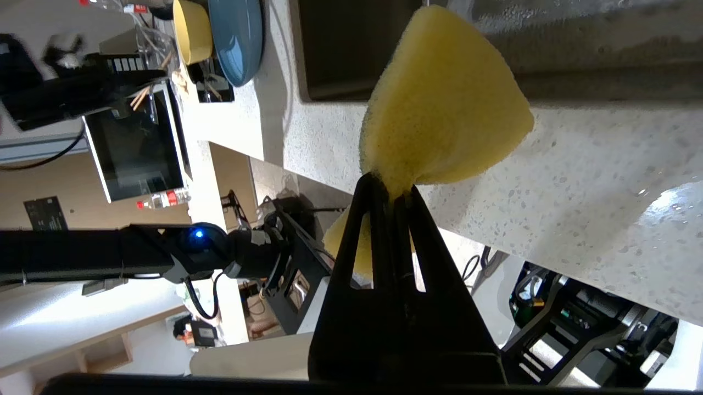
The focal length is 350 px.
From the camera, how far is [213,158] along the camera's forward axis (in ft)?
4.040

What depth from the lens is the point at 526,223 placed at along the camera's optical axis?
8.88 inches

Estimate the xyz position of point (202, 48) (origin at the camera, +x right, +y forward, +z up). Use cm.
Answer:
(-30.3, 70.8, 29.9)

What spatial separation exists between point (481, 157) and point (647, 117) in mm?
98

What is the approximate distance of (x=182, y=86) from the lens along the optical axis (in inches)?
42.41

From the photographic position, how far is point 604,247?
19.1 centimetres

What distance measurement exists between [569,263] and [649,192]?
6.0cm

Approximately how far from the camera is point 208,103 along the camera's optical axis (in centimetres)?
86.9

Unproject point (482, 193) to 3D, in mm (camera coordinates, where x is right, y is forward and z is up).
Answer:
(91, 249, 2)

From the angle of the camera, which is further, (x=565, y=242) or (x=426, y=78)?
(x=565, y=242)

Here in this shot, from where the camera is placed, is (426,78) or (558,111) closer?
(426,78)

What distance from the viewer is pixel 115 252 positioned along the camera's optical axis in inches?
18.77

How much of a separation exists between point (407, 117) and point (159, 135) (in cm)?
140.7

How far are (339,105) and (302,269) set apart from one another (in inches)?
12.19

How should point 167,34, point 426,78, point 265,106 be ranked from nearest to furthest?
point 426,78, point 265,106, point 167,34

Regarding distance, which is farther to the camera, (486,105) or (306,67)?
(306,67)

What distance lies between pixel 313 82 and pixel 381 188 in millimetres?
384

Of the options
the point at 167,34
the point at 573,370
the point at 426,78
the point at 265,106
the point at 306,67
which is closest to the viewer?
the point at 426,78

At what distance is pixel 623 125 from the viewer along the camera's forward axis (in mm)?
172

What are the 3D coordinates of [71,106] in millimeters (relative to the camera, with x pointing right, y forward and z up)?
(-406, 505, 129)

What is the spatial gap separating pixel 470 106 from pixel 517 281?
1.002 m

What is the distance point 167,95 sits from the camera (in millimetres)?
1242

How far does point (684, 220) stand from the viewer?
6.30 inches
